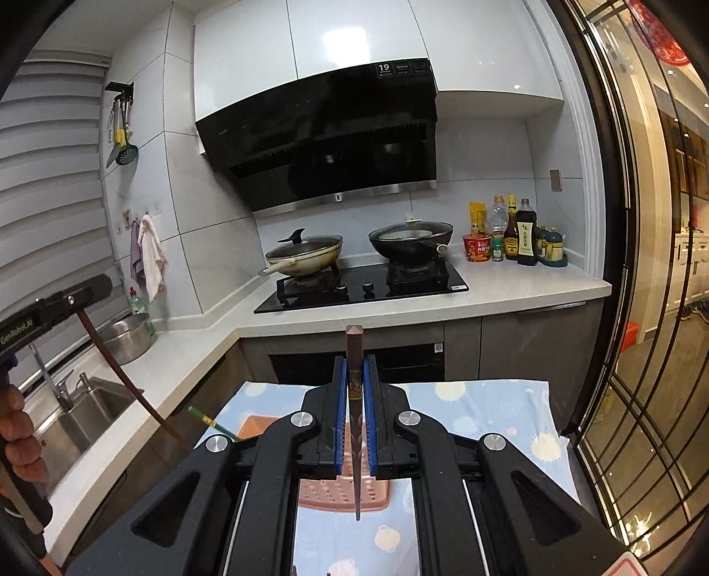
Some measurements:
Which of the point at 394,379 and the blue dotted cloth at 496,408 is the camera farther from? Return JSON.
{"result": "point at 394,379"}
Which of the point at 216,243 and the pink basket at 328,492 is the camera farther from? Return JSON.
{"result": "point at 216,243"}
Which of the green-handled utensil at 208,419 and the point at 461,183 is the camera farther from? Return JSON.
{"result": "point at 461,183"}
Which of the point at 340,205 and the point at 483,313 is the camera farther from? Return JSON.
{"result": "point at 340,205"}
